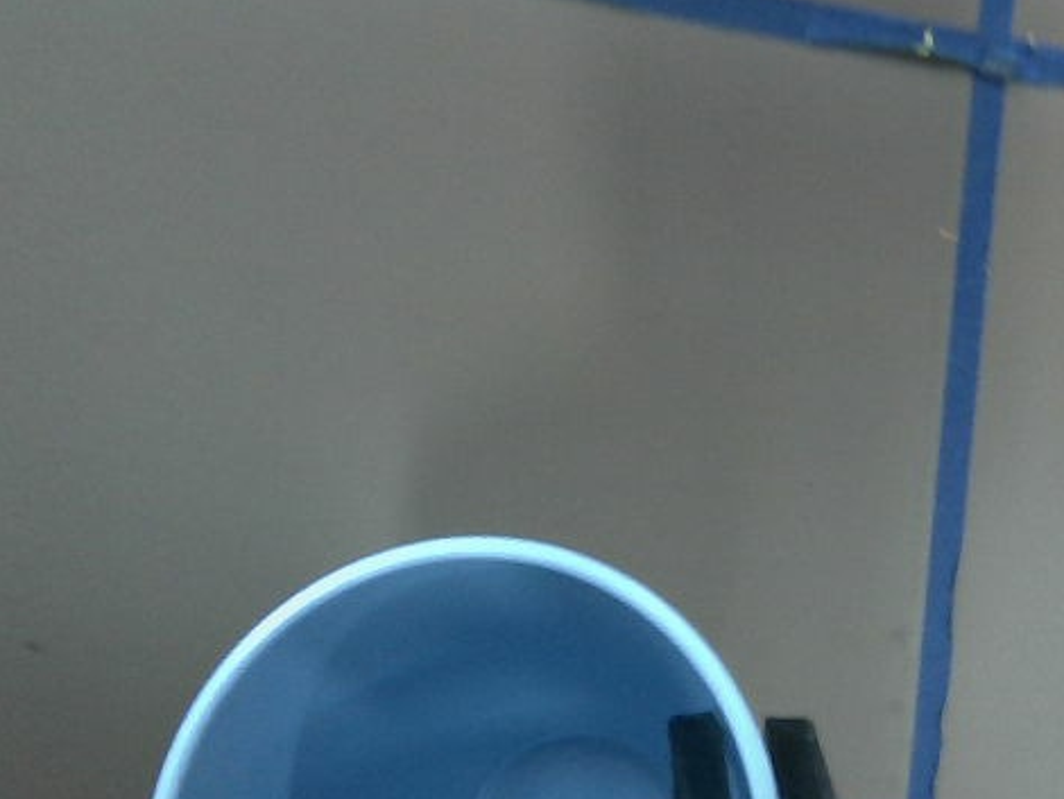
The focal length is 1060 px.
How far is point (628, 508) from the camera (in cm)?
24.5
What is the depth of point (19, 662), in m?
0.211
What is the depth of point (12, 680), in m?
0.211
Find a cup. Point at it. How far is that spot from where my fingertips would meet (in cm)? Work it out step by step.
Where the fingertips would meet: at (744, 787), depth ~ 15.9 cm
Cup: at (465, 698), depth ~ 19.2 cm
Forward = object depth - fingertip depth = 19.2 - 15.9 = 3.3 cm
Right of the fingertips ~ -4.8 cm
Down from the fingertips ~ -0.8 cm
Distance = sqrt(forward**2 + right**2 + down**2) = sqrt(3.3**2 + (-4.8)**2 + (-0.8)**2) = 5.9 cm
